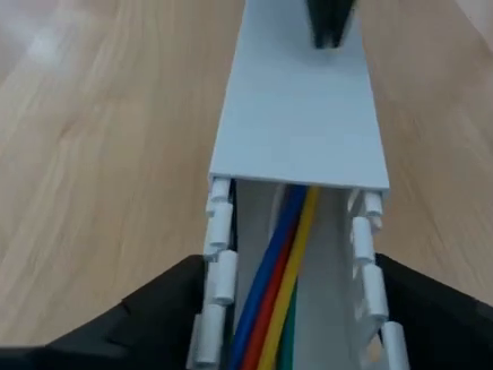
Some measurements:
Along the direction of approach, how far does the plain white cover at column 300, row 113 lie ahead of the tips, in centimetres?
Around 2 centimetres forward.
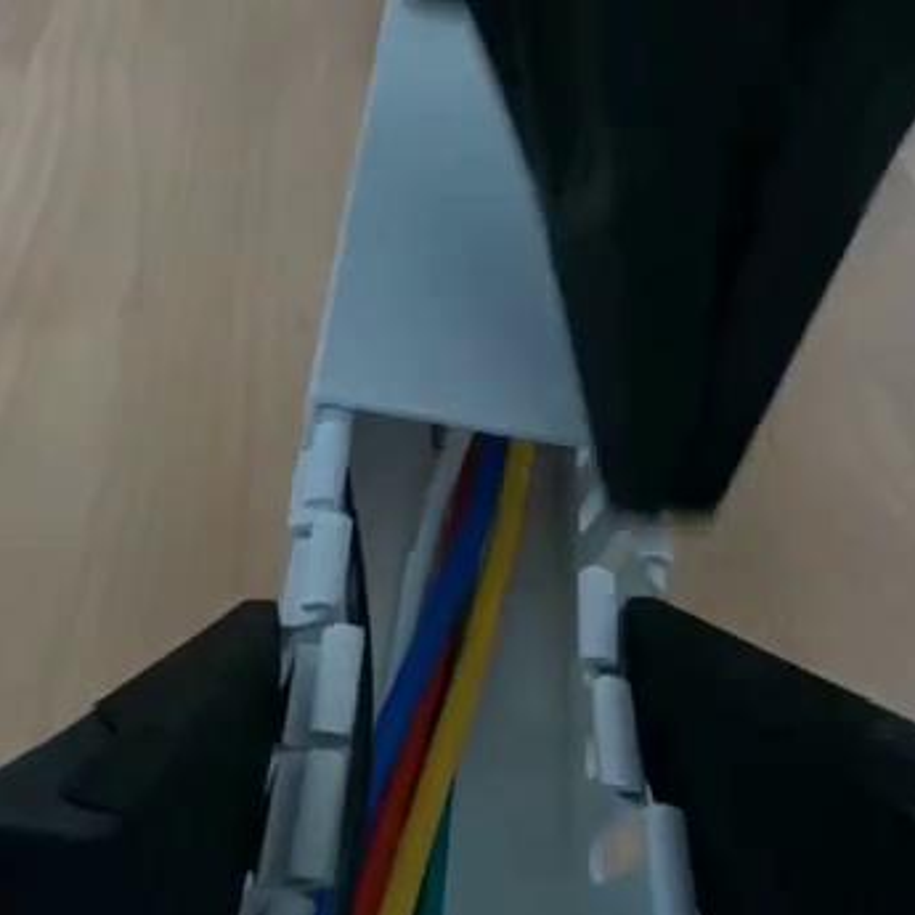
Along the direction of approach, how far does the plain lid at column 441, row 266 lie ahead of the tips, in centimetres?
Around 3 centimetres forward.
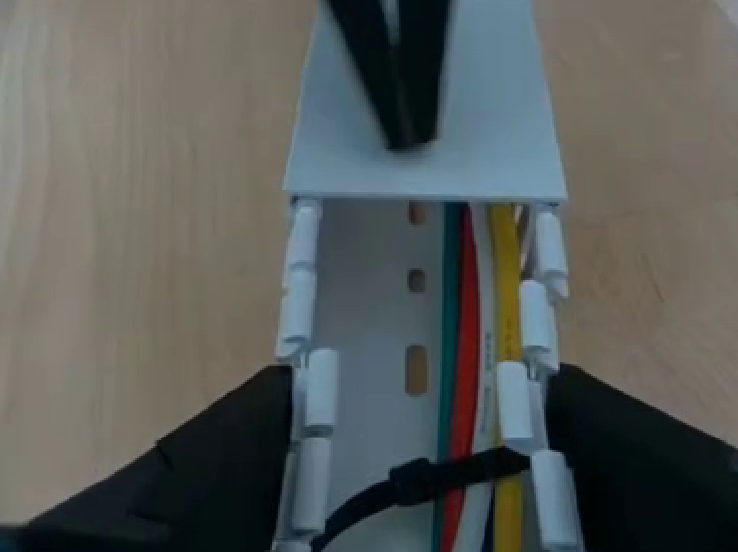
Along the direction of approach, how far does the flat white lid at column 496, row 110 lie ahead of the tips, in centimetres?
Around 4 centimetres forward.
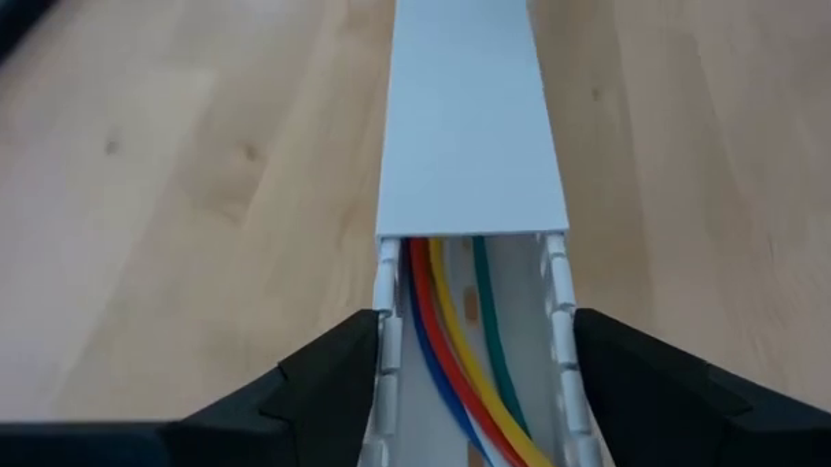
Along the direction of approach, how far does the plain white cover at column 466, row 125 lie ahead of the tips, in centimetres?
Around 3 centimetres forward.
